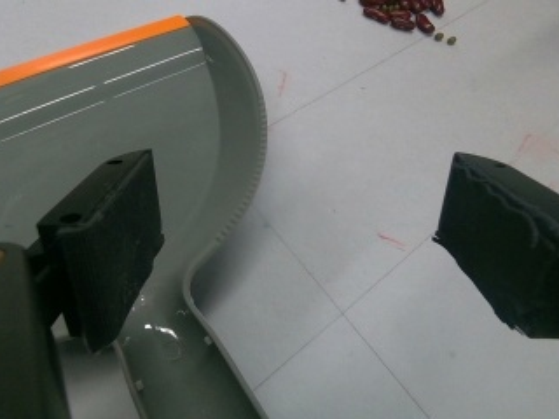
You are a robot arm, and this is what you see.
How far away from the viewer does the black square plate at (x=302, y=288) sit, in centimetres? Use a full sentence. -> I can't see the black square plate here.
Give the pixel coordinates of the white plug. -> I don't see the white plug anywhere in the frame.
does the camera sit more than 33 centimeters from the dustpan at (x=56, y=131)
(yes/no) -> No.
